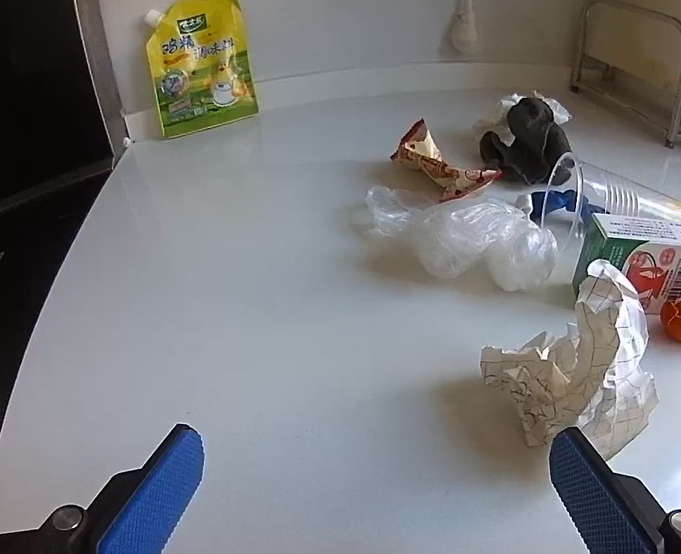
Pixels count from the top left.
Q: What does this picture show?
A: A gripper with blue pads reaches over a white countertop with crumpled paper, plastic bags, wrappers, a clear plastic cup and a box on the right, and a yellow-green pouch at the back left.
Q: Estimate, in the real 3D scene, the distance from the crumpled checked paper @ 575,379 to point 115,457. In cm, please. Just the number.
A: 20.5
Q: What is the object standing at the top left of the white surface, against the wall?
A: A yellow and green pouch with a spout
